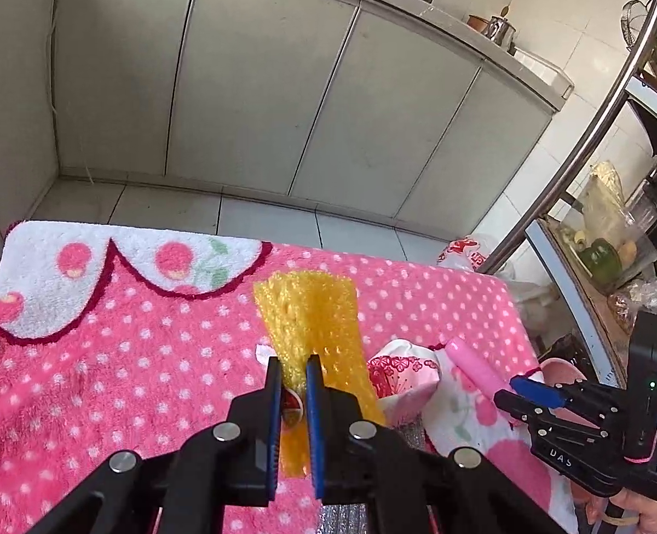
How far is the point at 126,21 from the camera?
0.547 metres

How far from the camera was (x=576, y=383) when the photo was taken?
238mm

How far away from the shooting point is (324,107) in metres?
0.857

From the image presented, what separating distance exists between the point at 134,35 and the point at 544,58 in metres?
1.253

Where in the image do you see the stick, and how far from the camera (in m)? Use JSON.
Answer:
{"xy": [478, 371], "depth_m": 0.276}

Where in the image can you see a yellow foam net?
(314,316)

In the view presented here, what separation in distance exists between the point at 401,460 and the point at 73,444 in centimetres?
18.6

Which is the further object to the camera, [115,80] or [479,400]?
[115,80]

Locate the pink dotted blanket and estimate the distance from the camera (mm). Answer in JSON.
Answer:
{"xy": [106, 376], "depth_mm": 168}

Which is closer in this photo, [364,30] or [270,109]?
[364,30]

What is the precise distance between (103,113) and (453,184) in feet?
3.757

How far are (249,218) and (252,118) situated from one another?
12.77 inches

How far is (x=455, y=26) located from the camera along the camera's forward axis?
68.5 cm

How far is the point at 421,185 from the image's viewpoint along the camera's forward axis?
111.6 cm

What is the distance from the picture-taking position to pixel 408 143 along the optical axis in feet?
3.208

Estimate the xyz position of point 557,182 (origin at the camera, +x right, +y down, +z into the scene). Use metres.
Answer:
(0.464, -0.172, 0.550)

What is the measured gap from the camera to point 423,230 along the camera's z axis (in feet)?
4.230

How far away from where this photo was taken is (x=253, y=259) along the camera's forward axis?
0.864ft

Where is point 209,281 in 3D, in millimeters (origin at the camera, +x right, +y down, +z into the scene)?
(-88, 11, 240)

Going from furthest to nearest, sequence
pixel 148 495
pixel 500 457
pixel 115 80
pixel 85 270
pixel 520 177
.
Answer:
pixel 520 177, pixel 115 80, pixel 500 457, pixel 85 270, pixel 148 495
